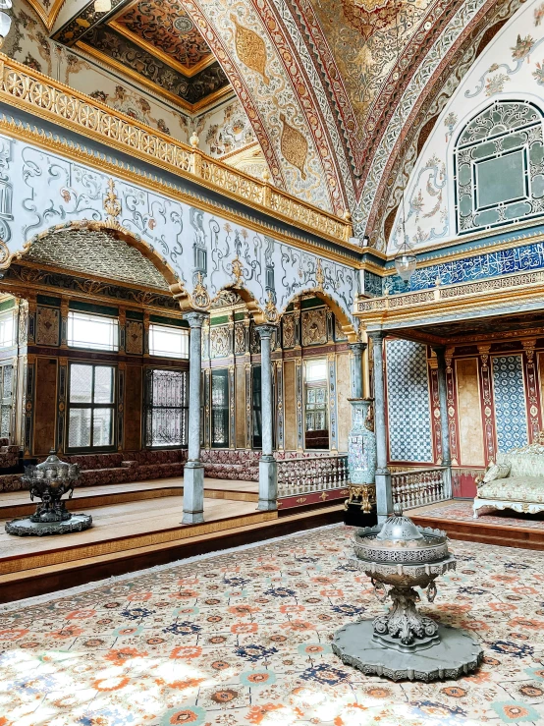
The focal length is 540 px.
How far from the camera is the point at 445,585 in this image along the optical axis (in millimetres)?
5180

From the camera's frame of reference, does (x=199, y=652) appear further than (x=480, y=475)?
No

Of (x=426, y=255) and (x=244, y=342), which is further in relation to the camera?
(x=244, y=342)

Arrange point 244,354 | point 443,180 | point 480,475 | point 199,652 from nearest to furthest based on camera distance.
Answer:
point 199,652 < point 480,475 < point 443,180 < point 244,354

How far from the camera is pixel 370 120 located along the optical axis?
10.1 meters

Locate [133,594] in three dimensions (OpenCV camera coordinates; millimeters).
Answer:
(-1276, 2129, 5004)

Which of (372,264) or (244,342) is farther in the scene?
(244,342)

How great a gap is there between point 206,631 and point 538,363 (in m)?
7.02

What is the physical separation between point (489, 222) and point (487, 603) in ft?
22.1

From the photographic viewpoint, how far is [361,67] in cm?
977

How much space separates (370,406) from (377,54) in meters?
6.18

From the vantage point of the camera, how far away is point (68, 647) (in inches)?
148

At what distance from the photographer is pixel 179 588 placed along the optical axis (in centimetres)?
518

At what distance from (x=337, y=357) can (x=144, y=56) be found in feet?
22.5

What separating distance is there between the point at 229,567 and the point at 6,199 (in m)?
4.43

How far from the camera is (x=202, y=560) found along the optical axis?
632cm

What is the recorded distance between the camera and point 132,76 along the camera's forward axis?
10578 mm

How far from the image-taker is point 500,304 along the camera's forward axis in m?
7.00

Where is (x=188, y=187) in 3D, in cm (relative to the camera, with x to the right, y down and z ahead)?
(-110, -229, 711)

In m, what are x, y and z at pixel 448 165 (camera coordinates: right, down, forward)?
(3.20, -3.58, 9.88)

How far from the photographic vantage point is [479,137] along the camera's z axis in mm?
9500

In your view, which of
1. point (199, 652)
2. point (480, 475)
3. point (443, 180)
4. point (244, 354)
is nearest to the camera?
point (199, 652)

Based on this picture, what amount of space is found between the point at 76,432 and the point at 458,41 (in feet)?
32.4
